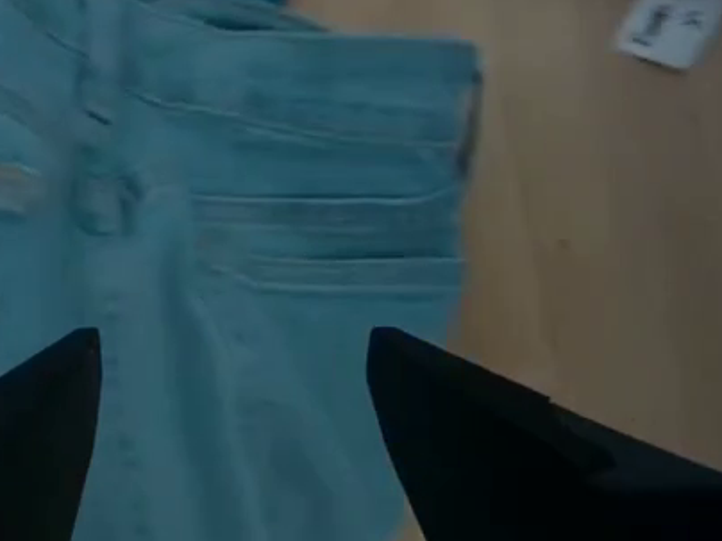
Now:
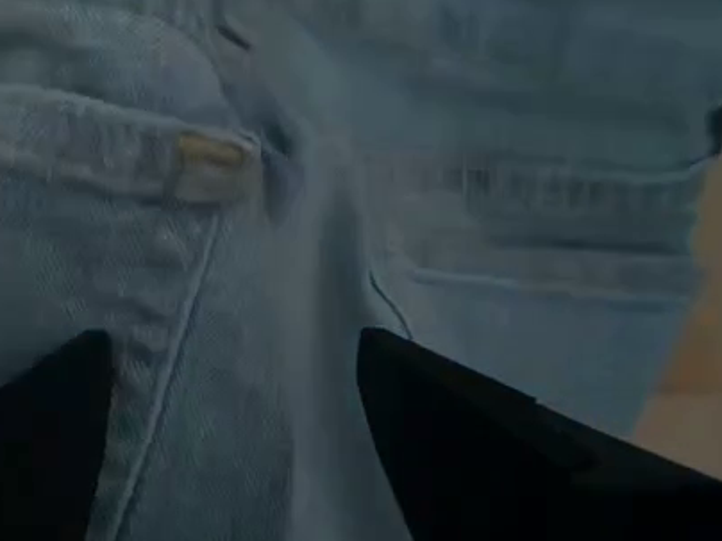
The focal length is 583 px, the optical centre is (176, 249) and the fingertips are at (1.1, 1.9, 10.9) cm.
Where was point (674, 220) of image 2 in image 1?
[434, 231]
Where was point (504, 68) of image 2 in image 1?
[299, 131]
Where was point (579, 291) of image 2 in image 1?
[374, 287]
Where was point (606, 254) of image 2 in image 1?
[388, 259]
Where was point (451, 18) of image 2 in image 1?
[260, 98]
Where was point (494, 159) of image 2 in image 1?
[302, 197]
